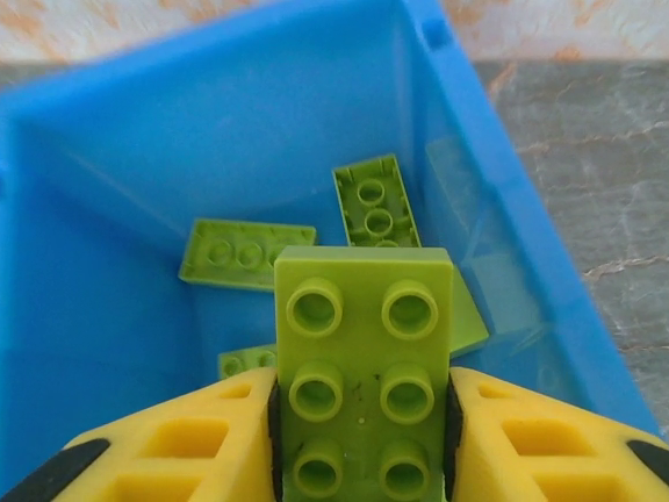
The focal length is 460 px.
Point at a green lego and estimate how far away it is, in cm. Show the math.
Pixel: (362, 313)
Endpoints: (278, 374), (447, 374)
Size in the image = 447 - 278 = 169 px
Real size ≈ 3.1 cm
Depth = focal length · real size / size in the image = 460 · 3.1 / 169 = 8.4 cm
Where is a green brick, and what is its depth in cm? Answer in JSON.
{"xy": [238, 361], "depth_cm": 20.1}
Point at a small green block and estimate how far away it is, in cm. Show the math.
Pixel: (228, 252)
Endpoints: (245, 287), (250, 222)
Size in the image = √((250 - 245)² + (287 - 222)²) = 65 px
Real size ≈ 3.2 cm
Depth = focal length · real size / size in the image = 460 · 3.2 / 65 = 22.6 cm
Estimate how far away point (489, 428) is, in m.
0.067
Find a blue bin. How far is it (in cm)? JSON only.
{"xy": [225, 121], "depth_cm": 17.6}
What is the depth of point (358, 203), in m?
0.217
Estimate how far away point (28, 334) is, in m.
0.127
